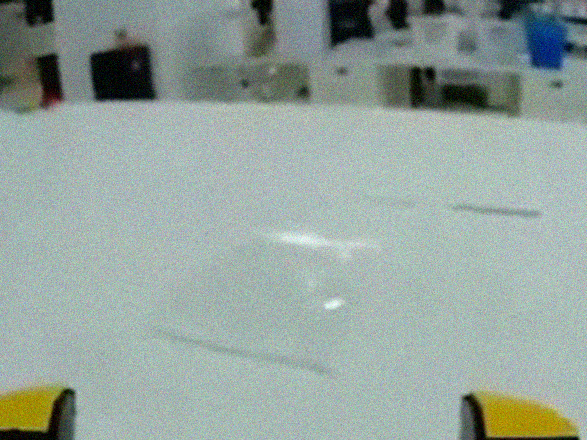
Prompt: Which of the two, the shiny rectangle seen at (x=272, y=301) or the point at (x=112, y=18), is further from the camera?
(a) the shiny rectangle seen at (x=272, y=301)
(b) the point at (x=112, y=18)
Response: b

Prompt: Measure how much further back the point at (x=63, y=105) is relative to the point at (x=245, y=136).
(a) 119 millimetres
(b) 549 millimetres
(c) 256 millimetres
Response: b

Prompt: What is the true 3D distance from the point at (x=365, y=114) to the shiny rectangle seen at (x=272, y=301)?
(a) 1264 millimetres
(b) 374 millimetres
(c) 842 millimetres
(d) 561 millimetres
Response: c

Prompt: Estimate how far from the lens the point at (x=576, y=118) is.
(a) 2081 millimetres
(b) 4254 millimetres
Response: a

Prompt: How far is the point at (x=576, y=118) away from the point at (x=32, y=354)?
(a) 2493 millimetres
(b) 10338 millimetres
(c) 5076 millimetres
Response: a

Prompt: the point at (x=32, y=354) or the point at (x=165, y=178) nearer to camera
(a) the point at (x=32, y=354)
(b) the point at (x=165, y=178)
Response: a

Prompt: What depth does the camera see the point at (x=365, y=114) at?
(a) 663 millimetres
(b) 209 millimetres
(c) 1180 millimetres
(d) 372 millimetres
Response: c

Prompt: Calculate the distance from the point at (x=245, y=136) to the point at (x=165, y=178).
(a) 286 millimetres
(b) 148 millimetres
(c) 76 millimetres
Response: a

